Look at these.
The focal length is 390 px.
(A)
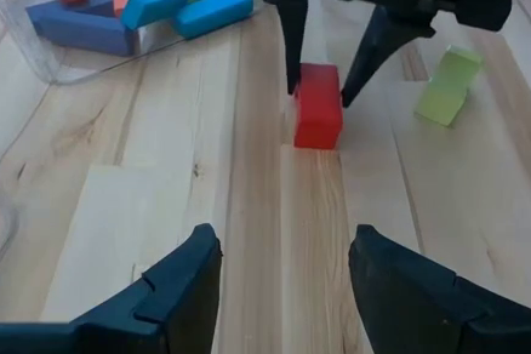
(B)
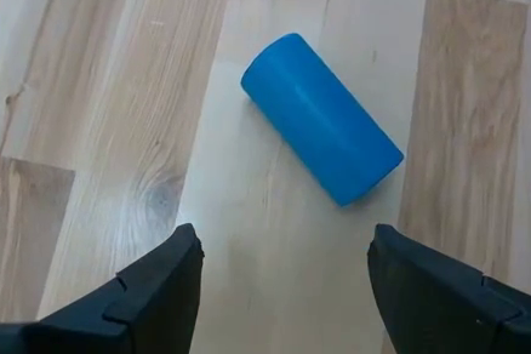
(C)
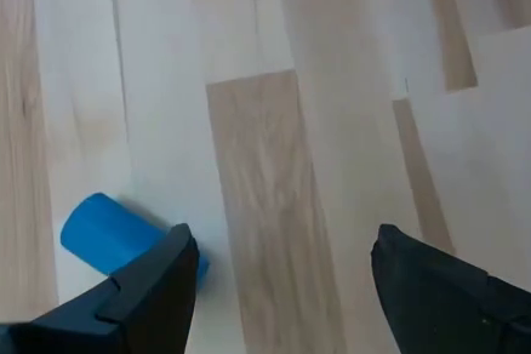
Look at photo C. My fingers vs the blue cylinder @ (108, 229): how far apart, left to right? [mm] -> Left 69 millimeters
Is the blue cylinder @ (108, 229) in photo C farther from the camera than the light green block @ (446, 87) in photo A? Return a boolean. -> False
